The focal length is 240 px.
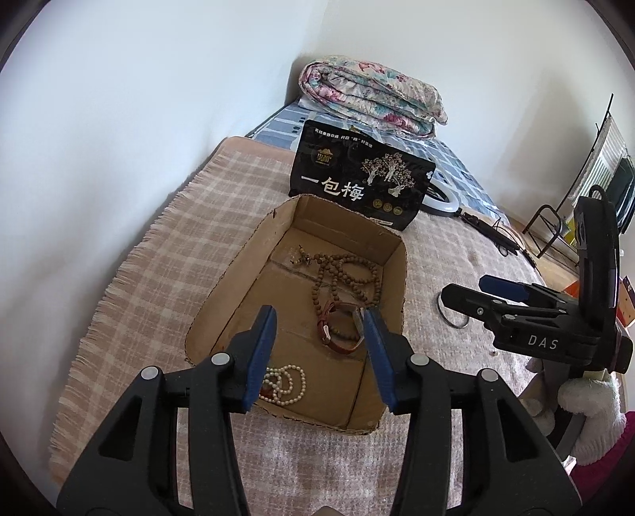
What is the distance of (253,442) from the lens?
0.544ft

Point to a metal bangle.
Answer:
(453, 316)

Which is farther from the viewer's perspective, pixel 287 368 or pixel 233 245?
pixel 233 245

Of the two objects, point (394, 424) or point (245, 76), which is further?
point (245, 76)

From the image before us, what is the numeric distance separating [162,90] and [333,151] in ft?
0.94

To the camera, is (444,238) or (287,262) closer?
(287,262)

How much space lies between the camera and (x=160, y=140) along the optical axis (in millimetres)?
279

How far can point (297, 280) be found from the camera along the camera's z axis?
0.987 feet

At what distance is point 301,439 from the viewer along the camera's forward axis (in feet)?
0.59

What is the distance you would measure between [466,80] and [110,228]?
6.224ft

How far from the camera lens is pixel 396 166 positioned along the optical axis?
0.38m

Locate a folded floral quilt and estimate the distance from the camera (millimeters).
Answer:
(373,93), 948 millimeters

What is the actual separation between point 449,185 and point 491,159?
1.19 m

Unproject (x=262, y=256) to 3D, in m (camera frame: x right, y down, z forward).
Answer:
(-0.068, 0.007, 0.292)

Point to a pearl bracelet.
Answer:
(284, 383)

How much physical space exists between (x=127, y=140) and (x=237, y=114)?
0.40 meters

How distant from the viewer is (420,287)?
35.5cm

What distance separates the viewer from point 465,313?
0.15 m

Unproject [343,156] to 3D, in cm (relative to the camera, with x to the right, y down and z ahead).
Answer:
(4.1, -15.4, 37.9)

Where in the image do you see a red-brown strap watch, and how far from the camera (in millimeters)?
[337,341], 258 millimeters

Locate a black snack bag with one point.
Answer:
(359, 179)

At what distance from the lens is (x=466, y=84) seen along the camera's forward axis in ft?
3.72

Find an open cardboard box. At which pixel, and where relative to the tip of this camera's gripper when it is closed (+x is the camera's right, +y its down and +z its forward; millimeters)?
(222, 286), offset (-87, -2, 81)
